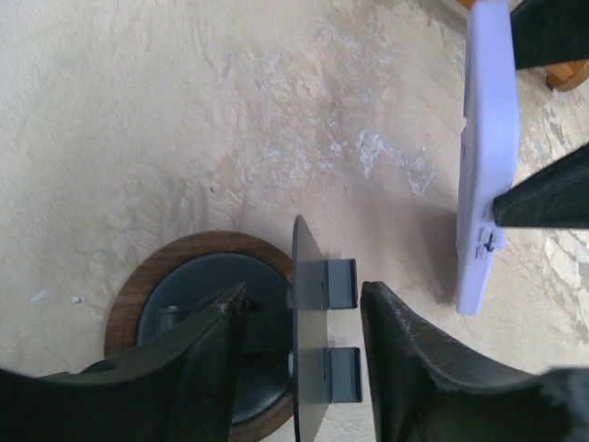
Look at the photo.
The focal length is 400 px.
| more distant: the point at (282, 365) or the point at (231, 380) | The point at (282, 365). |
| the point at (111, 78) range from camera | 20cm. |
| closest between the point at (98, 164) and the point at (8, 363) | The point at (8, 363). |
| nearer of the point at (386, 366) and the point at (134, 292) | The point at (386, 366). |
